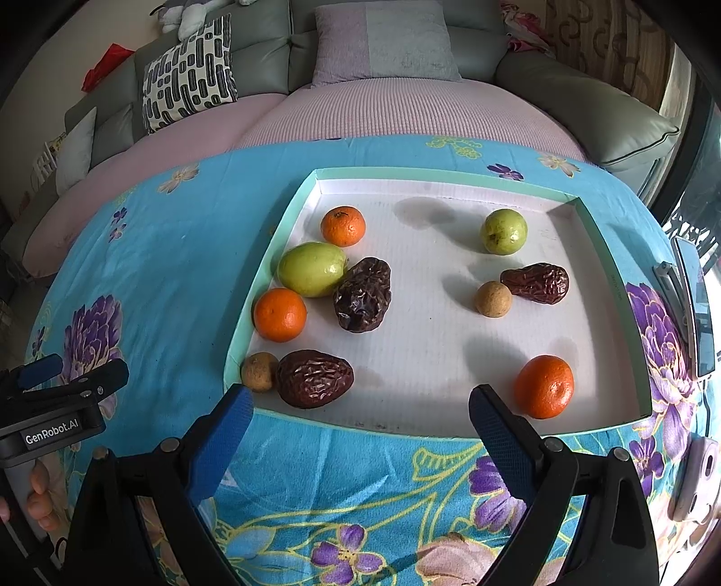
Prompt: Is the spot at pixel (x=380, y=156) less than 70 centimeters away from where the picture was taken? True or false?
Response: true

Prompt: Compute the depth of the spot at pixel (x=545, y=163) in camera coordinates. I need it in centimetres. Leave out the unit.
Response: 29.8

Prompt: How far does the camera sit from the spot at pixel (x=500, y=272), in centimetres? Leave out the unit.
Response: 20.3

Prompt: The spot at pixel (x=287, y=229) and the spot at pixel (x=389, y=328): which of them is farther from the lens?
Response: spot at pixel (x=287, y=229)

Prompt: closest to cam between the spot at pixel (x=497, y=96) and the spot at pixel (x=507, y=281)?
Response: spot at pixel (x=507, y=281)

Prompt: Distance from the spot at pixel (x=507, y=281) to the spot at pixel (x=389, y=328), in centimetres? Leave out the unit.
Response: 9.4

